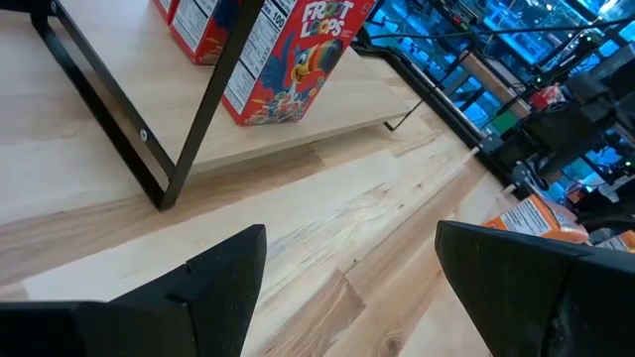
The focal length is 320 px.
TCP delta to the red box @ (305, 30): left: 0.020 meters, then up: 0.076 meters, then forward: 0.128 meters
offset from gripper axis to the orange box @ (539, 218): right: 0.214 meters, then down: 0.093 meters
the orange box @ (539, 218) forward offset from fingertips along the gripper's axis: 0.198 meters
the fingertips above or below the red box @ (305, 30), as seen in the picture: below
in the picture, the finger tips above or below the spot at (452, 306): above
